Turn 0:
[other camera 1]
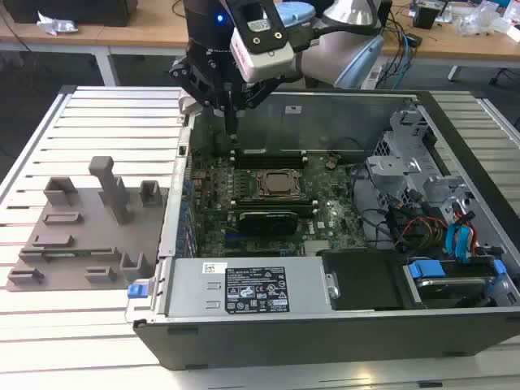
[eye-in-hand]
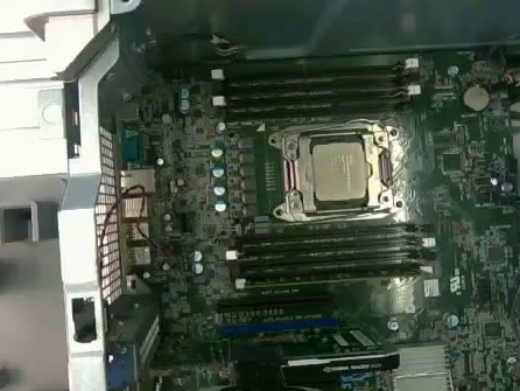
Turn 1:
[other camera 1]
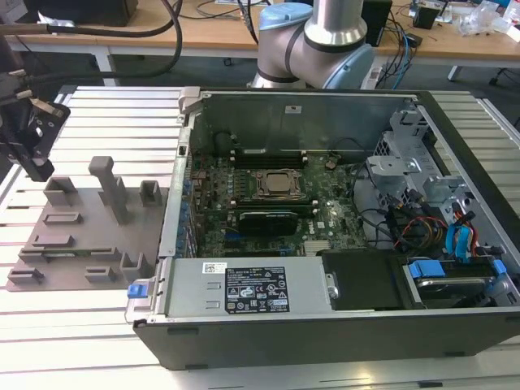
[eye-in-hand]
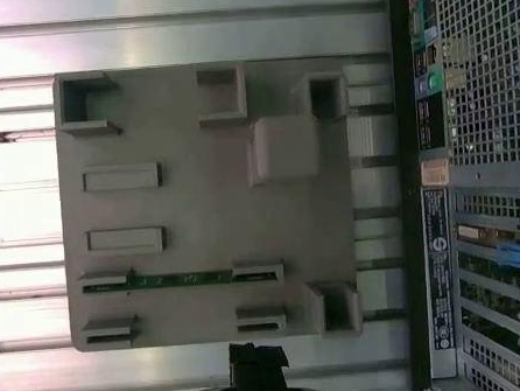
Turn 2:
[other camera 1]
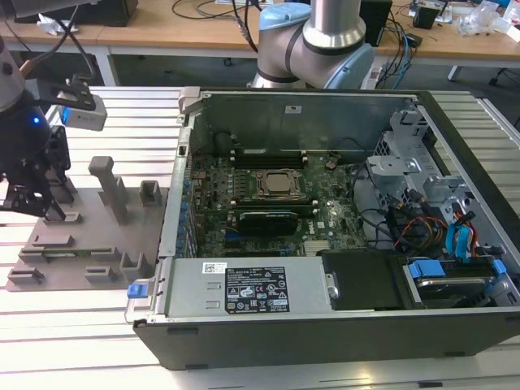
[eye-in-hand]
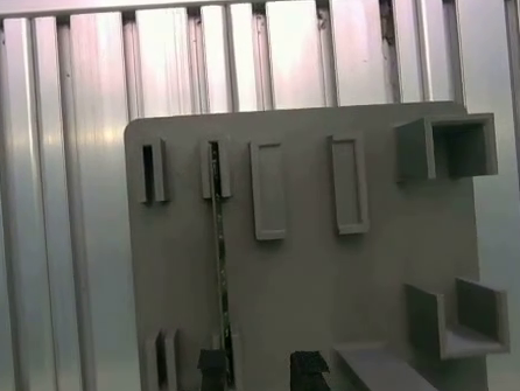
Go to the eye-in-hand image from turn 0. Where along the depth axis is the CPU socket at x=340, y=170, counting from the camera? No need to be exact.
14 inches
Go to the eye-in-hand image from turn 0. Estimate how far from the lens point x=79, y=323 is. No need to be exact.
8 inches
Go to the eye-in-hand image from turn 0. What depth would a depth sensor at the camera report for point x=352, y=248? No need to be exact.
14 inches
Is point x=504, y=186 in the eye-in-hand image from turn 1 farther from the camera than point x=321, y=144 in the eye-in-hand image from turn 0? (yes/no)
no
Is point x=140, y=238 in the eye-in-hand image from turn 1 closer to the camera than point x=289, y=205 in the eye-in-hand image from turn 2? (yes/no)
no
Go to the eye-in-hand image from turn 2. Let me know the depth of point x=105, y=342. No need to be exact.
11 inches
